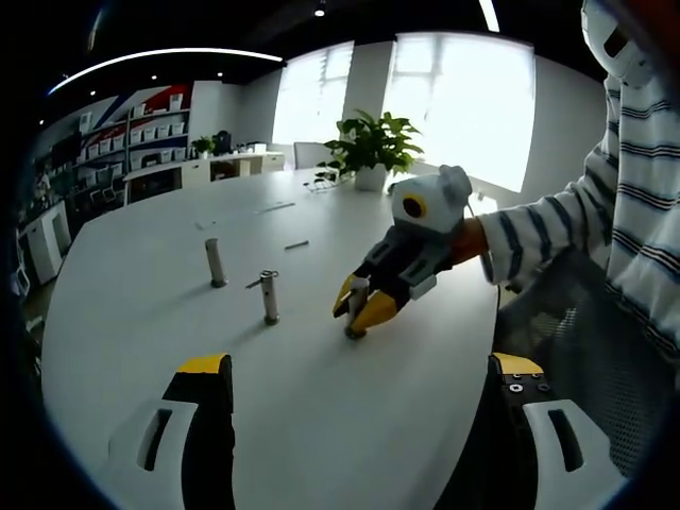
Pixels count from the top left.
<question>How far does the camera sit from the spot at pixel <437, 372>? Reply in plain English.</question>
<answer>The depth at the spot at pixel <437, 372> is 0.202 m.</answer>
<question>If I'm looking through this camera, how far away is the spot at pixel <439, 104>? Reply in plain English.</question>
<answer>The photo places the spot at pixel <439, 104> at a depth of 1.981 m.</answer>
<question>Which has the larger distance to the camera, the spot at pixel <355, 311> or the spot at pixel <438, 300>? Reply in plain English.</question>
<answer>Depth comparison of the spot at pixel <355, 311> and the spot at pixel <438, 300>: the farther is the spot at pixel <438, 300>.</answer>
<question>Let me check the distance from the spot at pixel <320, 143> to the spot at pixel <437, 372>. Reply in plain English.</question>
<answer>The actual distance between the spot at pixel <320, 143> and the spot at pixel <437, 372> is close to 1.910 m.</answer>
